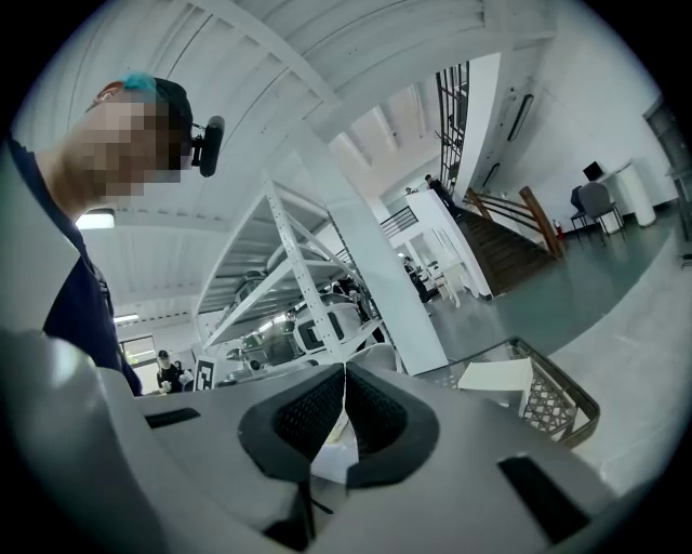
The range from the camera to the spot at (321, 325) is 0.55 meters.
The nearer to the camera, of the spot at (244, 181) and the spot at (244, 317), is the spot at (244, 317).
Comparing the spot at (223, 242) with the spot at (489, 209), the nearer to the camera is the spot at (223, 242).
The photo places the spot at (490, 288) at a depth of 2.03 meters.
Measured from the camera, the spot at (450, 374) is 0.65 meters away.
